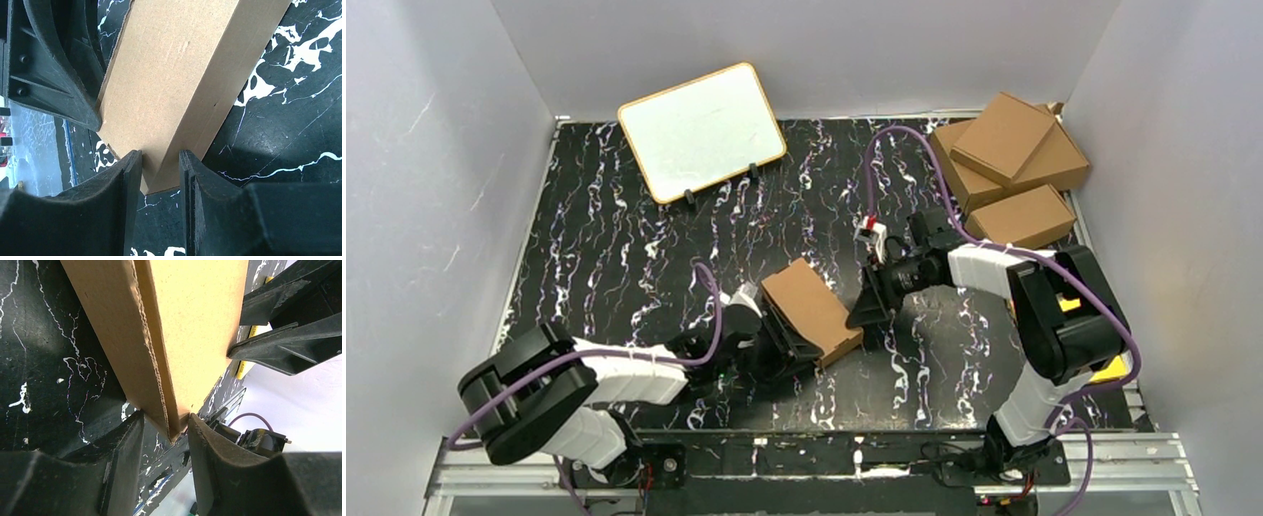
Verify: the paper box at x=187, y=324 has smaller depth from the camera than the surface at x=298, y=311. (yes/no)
Yes
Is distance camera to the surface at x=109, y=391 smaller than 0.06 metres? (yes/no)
No
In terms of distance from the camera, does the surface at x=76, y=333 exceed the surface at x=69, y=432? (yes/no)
No
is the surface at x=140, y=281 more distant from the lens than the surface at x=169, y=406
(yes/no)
No
